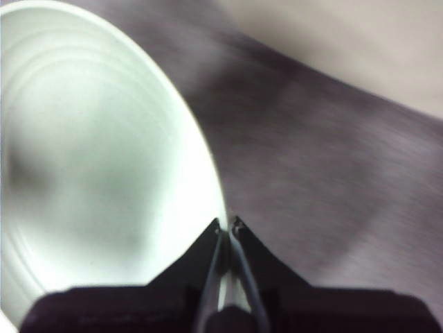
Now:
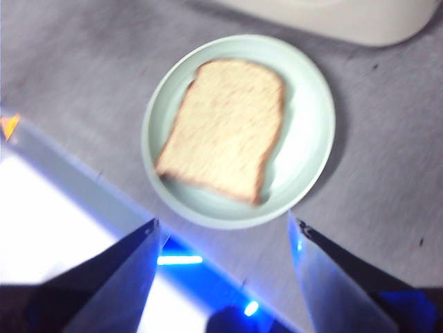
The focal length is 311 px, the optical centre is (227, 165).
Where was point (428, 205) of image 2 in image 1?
out of view
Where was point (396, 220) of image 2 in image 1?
out of view
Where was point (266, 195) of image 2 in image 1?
out of view
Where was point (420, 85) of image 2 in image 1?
out of view
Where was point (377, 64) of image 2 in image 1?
out of view
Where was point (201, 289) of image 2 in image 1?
on the gripper
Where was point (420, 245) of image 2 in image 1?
out of view
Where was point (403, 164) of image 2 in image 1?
out of view
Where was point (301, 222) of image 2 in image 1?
on the gripper
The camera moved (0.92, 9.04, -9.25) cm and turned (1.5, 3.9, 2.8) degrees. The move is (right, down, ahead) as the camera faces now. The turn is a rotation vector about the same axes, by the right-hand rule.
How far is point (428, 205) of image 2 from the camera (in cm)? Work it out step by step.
Same point in image 1: out of view, so can't triangulate
Depth ~ 26.5 cm
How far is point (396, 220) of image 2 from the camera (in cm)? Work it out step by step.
Same point in image 1: out of view, so can't triangulate
Depth ~ 27.2 cm
